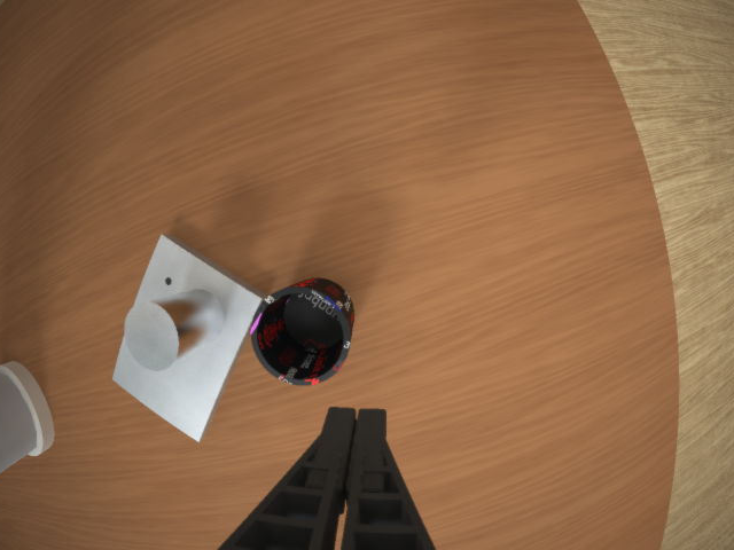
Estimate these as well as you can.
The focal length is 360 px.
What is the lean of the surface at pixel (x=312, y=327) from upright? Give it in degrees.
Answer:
90
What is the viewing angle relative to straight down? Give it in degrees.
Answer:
4
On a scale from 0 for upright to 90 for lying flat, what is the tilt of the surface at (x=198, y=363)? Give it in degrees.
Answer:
90
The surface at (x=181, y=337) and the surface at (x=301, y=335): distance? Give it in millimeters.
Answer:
73
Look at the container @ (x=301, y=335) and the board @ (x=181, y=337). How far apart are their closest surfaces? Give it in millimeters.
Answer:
9
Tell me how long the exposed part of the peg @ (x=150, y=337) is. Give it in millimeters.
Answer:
54
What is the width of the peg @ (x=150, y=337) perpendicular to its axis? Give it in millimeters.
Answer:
32
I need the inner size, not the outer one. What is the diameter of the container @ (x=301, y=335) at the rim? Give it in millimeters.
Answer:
39
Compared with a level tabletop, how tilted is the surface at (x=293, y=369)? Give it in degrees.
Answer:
90
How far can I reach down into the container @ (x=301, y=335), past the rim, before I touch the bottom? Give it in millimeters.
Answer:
50
